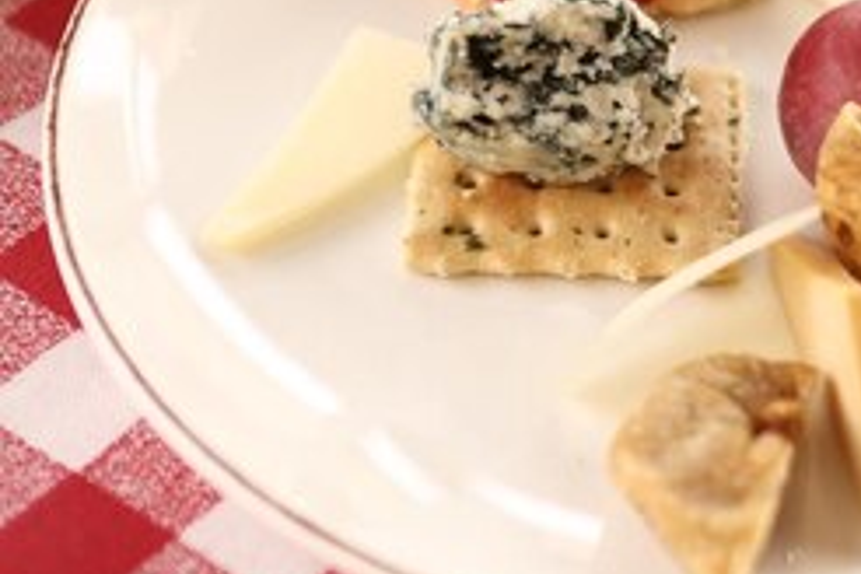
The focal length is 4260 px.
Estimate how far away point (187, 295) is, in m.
0.611
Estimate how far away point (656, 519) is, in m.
0.575
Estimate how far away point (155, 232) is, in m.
0.622
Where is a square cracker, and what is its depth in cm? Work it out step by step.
Pixel: (586, 211)
Opposite edges: (404, 243), (740, 176)
Apparent size = √((740 - 404)² + (243 - 176)²) = 343 px
Physical size ≈ 5.1 cm
Distance from the camera = focal length · physical size / apparent size = 4260 · 5.1 / 343 = 63.3 cm
